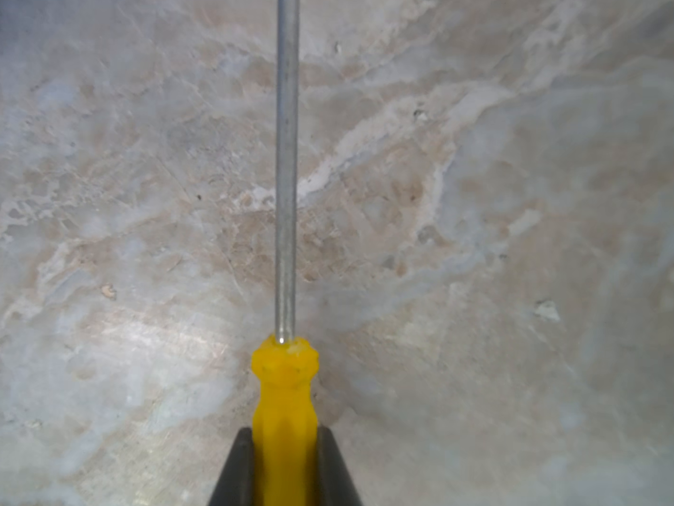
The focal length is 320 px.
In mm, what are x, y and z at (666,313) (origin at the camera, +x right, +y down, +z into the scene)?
(105, 19, 122)

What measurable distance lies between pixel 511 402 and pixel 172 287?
0.407 feet

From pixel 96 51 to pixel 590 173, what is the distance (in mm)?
162

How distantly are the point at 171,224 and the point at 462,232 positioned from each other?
0.319 ft

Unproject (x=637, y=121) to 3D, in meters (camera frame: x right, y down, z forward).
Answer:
(0.090, -0.037, 0.114)

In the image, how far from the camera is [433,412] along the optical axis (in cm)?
11.8

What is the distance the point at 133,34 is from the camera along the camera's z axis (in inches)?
3.74

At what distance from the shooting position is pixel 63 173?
0.10 m

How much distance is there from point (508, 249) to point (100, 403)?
153mm

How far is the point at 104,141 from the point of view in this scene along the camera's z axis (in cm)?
9.8

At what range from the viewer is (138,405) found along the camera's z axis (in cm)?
10.8

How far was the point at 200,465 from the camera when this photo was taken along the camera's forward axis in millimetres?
113

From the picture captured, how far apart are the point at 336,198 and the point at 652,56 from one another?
0.331 ft

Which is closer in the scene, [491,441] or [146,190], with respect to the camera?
[146,190]

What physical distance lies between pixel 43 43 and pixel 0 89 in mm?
21

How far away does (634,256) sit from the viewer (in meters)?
0.12

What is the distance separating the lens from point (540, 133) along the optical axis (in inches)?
4.39

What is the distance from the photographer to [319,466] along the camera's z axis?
0.07 metres

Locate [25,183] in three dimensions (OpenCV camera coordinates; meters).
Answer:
(-0.108, -0.023, 0.096)

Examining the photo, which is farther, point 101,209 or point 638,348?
point 638,348

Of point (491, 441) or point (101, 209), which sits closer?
point (101, 209)
